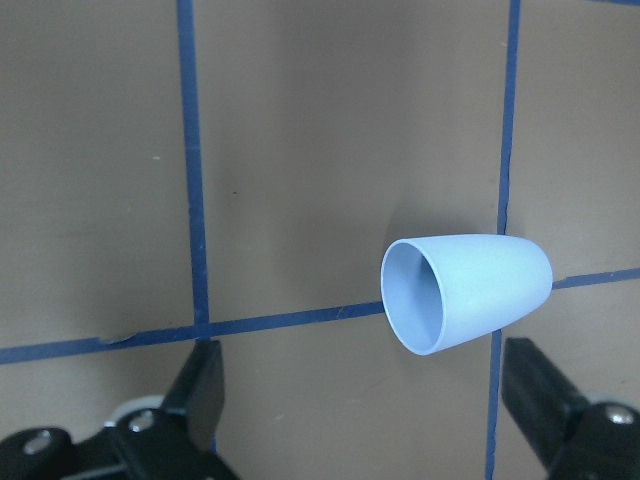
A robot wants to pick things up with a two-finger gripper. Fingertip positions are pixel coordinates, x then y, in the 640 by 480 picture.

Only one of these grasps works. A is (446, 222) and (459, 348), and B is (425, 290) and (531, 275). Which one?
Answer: A

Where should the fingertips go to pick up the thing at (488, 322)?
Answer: [[475, 340], [479, 226]]

